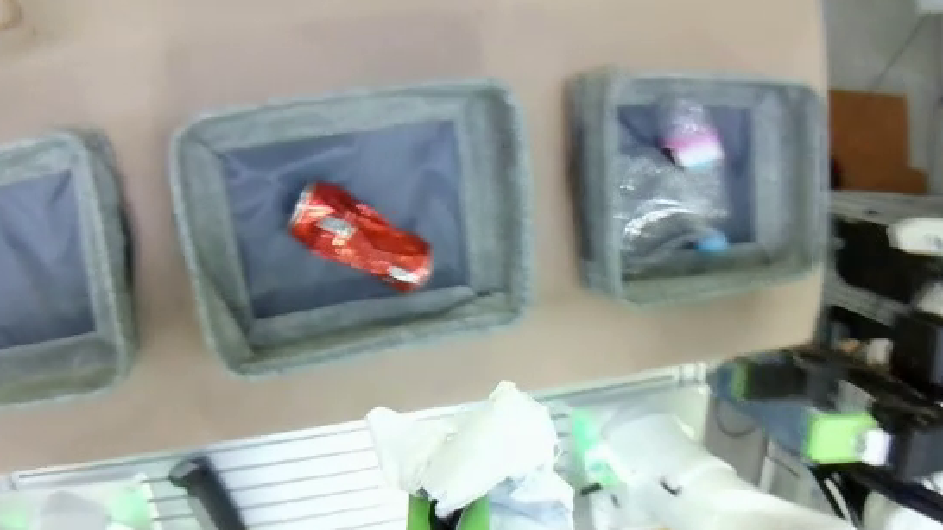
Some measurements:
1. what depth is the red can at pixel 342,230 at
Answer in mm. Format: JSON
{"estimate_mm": 519}
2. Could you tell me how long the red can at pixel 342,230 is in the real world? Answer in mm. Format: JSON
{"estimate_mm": 129}
